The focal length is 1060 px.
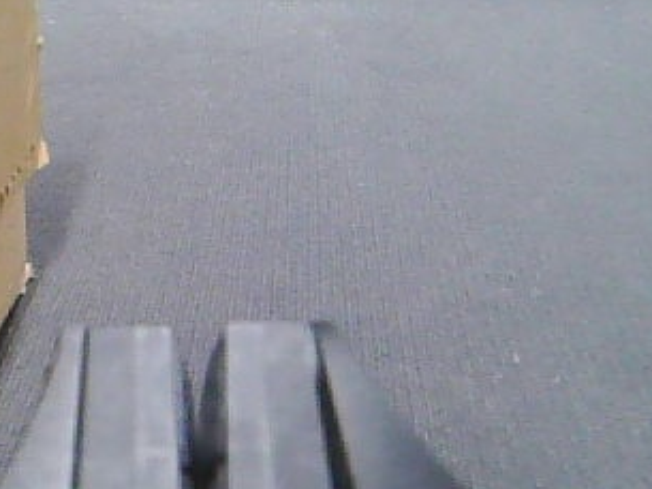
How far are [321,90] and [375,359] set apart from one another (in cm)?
15.1

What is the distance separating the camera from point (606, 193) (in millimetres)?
516

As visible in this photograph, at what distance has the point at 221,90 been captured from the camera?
22.71 inches

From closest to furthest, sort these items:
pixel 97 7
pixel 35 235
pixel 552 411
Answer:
pixel 552 411
pixel 35 235
pixel 97 7

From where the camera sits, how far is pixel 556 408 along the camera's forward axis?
35.6cm

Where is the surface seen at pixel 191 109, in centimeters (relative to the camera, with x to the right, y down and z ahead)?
(-7.0, -7.0, 54.6)

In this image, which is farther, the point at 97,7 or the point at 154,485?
the point at 97,7

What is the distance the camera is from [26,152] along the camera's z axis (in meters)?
0.47

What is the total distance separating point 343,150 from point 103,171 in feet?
0.44

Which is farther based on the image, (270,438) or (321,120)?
(321,120)

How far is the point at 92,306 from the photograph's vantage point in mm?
470

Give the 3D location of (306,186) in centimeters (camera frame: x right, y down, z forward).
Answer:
(-0.9, -2.7, 49.8)

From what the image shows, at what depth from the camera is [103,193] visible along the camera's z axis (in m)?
0.45

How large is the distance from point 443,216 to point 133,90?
180mm

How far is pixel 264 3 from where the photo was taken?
919mm

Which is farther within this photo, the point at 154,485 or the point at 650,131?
the point at 650,131

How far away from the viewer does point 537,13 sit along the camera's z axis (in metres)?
0.85

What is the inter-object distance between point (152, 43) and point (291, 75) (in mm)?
128

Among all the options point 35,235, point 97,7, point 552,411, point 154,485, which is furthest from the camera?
point 97,7

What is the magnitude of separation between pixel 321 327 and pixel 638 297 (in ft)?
0.56

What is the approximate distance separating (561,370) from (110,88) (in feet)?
0.95

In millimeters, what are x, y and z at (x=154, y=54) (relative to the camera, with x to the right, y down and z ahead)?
(-104, -116, 632)

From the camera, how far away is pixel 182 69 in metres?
0.59
